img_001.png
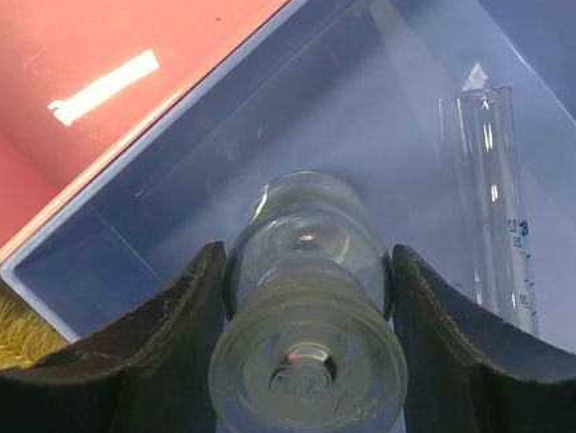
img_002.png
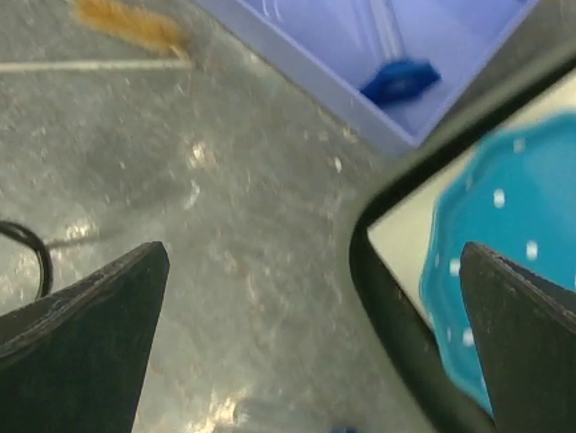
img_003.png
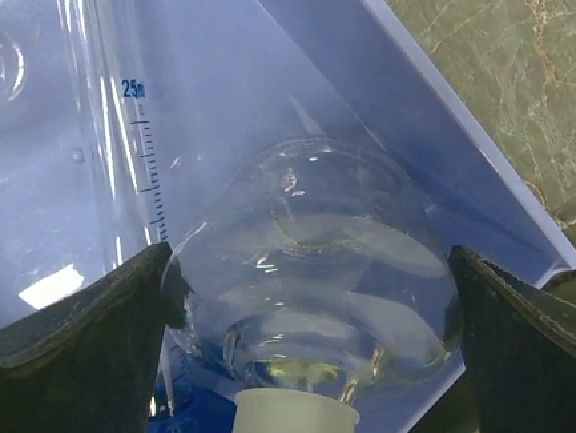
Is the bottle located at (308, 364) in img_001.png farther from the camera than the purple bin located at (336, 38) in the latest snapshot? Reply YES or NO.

NO

